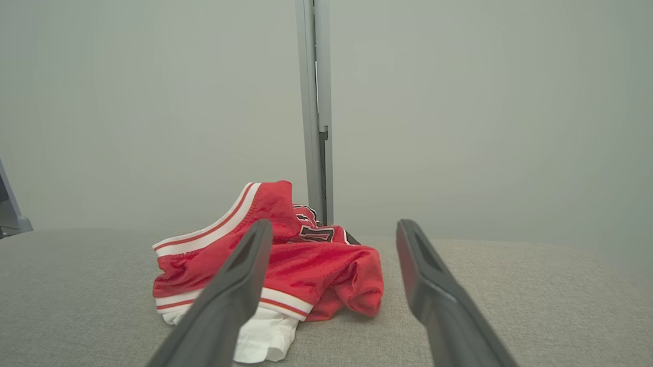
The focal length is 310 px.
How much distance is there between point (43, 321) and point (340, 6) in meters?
0.71

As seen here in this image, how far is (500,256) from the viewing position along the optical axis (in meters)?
0.41

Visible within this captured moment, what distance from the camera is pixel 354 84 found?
705 millimetres

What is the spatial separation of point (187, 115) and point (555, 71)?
0.84 metres

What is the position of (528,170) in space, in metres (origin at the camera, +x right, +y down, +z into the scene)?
(0.454, -0.029, 0.684)

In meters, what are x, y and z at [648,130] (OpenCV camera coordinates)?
(0.670, -0.112, 0.612)

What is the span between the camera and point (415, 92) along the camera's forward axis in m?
0.68

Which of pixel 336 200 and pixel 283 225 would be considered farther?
pixel 336 200

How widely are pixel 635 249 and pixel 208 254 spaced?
0.93 metres

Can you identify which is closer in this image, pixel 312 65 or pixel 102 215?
pixel 312 65

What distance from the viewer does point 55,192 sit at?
926 millimetres

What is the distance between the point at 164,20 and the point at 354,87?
0.48 metres

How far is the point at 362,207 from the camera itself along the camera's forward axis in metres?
0.78

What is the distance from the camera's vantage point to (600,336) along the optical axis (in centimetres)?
26.2

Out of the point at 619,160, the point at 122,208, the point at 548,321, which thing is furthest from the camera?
the point at 122,208

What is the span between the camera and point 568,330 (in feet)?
0.89

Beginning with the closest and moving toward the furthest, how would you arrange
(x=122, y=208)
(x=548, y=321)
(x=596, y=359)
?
(x=596, y=359), (x=548, y=321), (x=122, y=208)

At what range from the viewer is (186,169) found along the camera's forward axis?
83.6 cm

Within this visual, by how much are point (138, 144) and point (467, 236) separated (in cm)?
89.4

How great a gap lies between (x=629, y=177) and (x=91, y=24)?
1305mm

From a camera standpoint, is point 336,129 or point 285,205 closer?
point 285,205

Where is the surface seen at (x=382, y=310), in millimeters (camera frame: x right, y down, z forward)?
(56, 126, 298)

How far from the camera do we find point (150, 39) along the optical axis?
2.467ft
